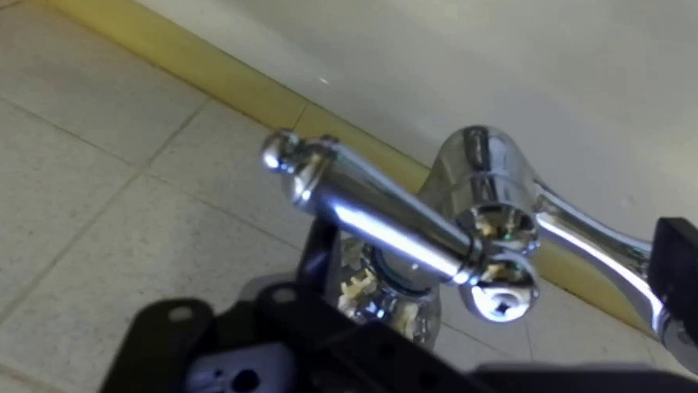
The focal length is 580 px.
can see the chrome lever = Yes.
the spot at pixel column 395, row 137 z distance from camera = 366 millimeters.
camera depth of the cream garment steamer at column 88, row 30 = Not in view.
